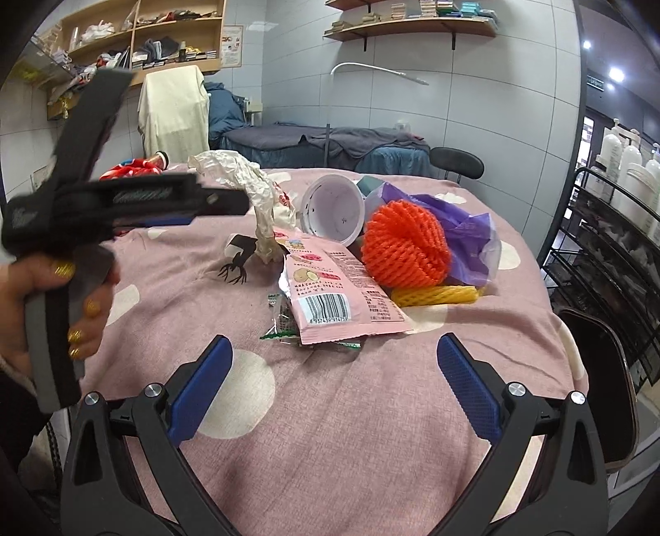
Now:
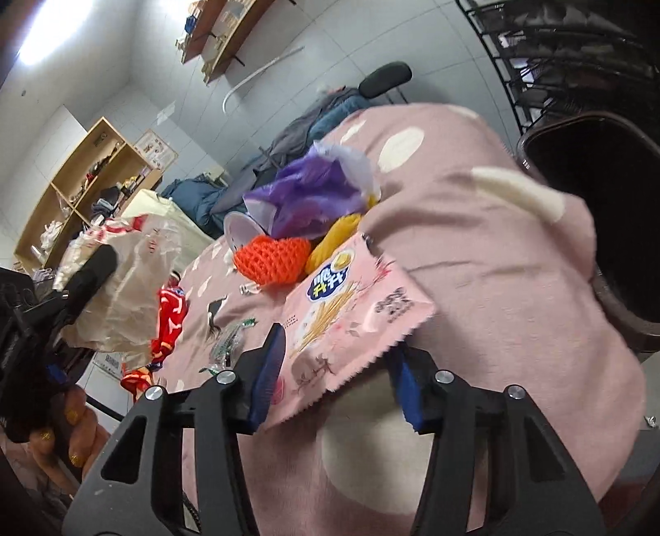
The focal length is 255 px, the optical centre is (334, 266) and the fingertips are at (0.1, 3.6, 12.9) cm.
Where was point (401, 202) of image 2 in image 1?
[526, 313]
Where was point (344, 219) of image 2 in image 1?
[474, 288]
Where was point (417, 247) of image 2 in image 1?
[516, 346]
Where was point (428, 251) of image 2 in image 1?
[522, 353]
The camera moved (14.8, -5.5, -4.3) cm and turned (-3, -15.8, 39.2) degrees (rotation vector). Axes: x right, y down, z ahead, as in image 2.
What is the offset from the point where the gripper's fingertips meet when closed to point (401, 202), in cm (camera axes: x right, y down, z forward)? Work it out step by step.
Same point in image 1: (526, 313)
Lens distortion: too large to triangulate
Estimated depth ≈ 17.1 cm
Right of the camera ≈ 4.7 cm
Down from the camera ≈ -4.5 cm
From the fingertips = (right, down, depth) − fingertips = (4.7, -4.5, 17.1) − (0.1, 3.6, 12.9) = (4.6, -8.1, 4.2) cm
Would closing now pinch that exact spot? no
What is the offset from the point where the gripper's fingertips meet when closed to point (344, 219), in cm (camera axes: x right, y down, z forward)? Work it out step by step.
Same point in image 1: (474, 288)
Lens distortion: too large to triangulate
Estimated depth ≈ 21.4 cm
Right of the camera = (x − centre x) × depth / focal length = (344 − 334) × 21.4 / 255 = 0.8 cm
Down from the camera = (y − centre y) × depth / focal length = (219 − 266) × 21.4 / 255 = -3.9 cm
From the fingertips = (right, down, depth) − fingertips = (0.8, -3.9, 21.4) − (0.1, 3.6, 12.9) = (0.7, -7.5, 8.5) cm
Would closing now pinch that exact spot? no
